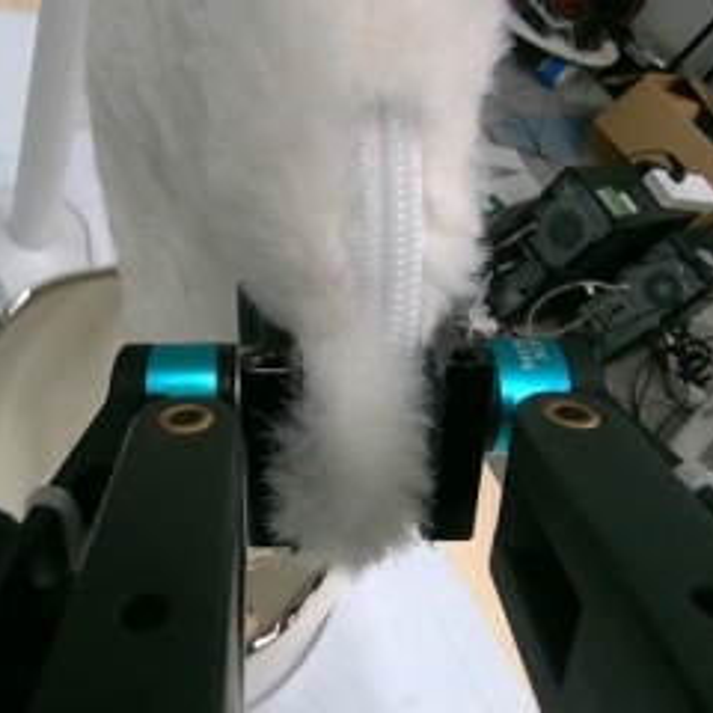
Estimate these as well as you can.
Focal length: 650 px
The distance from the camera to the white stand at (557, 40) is 230.8 cm.
